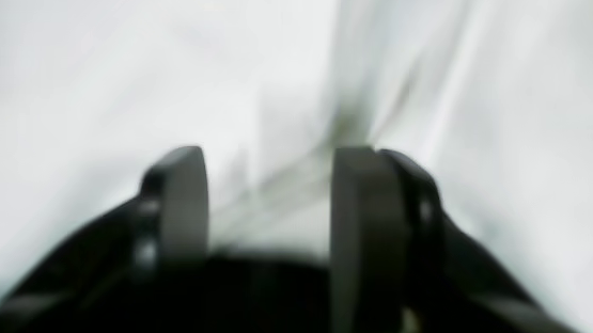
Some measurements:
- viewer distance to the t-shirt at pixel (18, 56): 0.233 metres
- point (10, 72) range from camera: 0.235 metres
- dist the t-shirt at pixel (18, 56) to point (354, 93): 0.137 metres
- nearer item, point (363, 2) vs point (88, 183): point (363, 2)
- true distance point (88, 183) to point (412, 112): 0.123 metres
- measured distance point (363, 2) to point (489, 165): 0.065 metres
